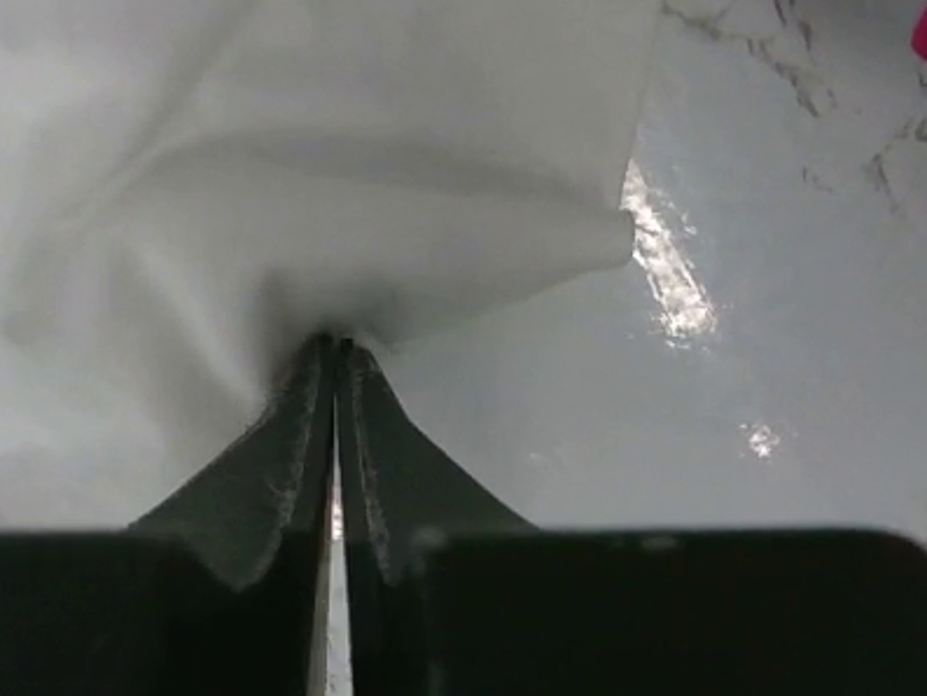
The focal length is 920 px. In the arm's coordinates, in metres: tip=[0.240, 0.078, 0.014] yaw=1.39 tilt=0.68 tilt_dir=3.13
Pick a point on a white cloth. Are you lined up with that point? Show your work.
White cloth: at (89, 38)
Where the gripper would land if lowered vertically: (339, 359)
Gap right in the image: about -0.040 m
Gap up in the image: about 0.053 m
Image right, in the arm's axes = (cos(yaw), sin(yaw)) = (cos(1.39), sin(1.39)) = (0.180, 0.984)
Image up, in the arm's axes = (-sin(yaw), cos(yaw)) = (-0.984, 0.180)
Move = gap right * image right + gap up * image up = -0.040 * (0.180, 0.984) + 0.053 * (-0.984, 0.180) = (-0.059, -0.030) m
New position = tip + move = (0.240, 0.078) + (-0.059, -0.030) = (0.181, 0.048) m
Length of the move = sqrt((-0.059)^2 + (-0.030)^2) = 0.066 m
Lined up (within 0.02 m)? 0.066 >= 0.02, so no
